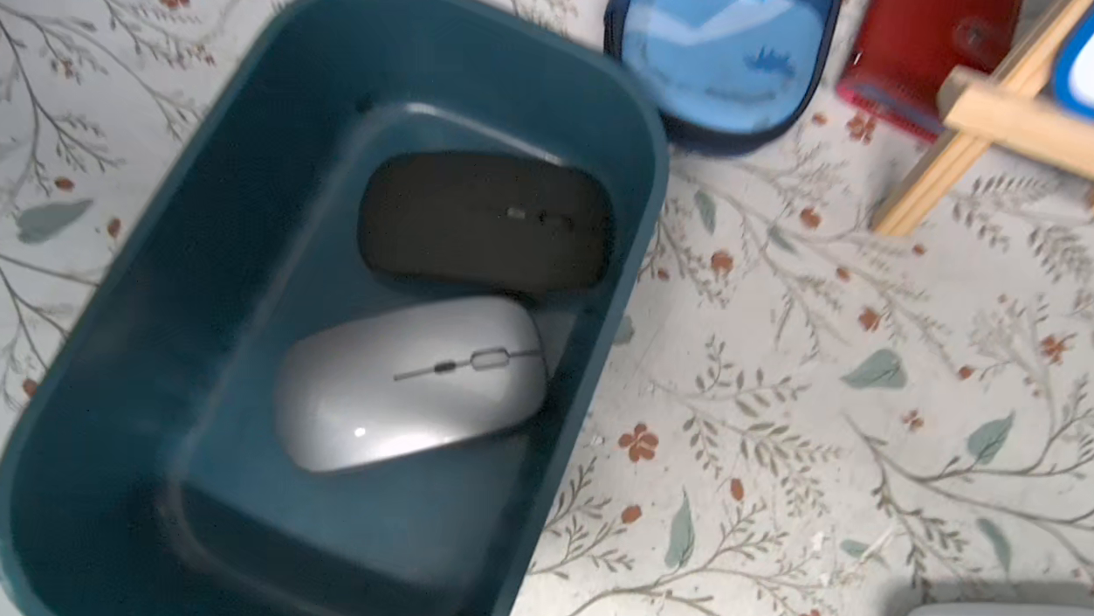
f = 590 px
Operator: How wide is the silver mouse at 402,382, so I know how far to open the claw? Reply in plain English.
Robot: roughly 49 millimetres
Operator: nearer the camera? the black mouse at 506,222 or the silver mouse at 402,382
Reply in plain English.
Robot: The silver mouse.
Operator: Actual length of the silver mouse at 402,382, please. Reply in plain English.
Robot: 105 millimetres or so.
